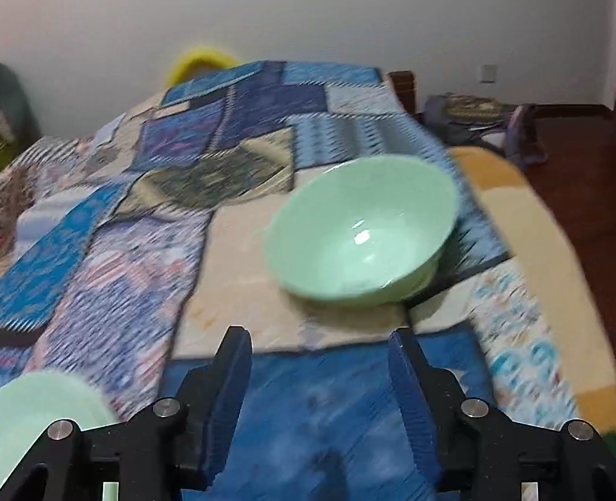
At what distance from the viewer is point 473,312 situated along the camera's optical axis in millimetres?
221

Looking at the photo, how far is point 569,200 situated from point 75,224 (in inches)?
58.69

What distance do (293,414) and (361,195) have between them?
191 millimetres

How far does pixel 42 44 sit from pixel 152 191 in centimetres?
148.1

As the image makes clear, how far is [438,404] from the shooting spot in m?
0.08

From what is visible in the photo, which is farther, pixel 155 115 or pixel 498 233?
pixel 155 115

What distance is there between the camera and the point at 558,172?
1.26m

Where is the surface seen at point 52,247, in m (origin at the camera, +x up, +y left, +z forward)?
(0.003, 0.351, 0.420)

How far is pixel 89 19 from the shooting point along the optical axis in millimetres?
1140

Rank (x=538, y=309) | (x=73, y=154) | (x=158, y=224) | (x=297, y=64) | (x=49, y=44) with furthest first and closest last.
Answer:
(x=49, y=44) > (x=73, y=154) > (x=297, y=64) > (x=158, y=224) > (x=538, y=309)

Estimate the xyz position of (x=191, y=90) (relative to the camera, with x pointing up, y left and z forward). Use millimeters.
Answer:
(371, 273, 774)

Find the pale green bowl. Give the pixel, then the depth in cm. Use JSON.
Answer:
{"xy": [364, 232], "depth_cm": 31.7}

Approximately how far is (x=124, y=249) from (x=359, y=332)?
0.863 ft

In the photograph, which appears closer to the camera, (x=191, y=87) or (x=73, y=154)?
(x=191, y=87)

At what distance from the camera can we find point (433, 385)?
8.5 cm

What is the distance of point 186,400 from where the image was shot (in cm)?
8.0

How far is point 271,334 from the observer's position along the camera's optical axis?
0.26 meters

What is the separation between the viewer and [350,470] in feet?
0.56
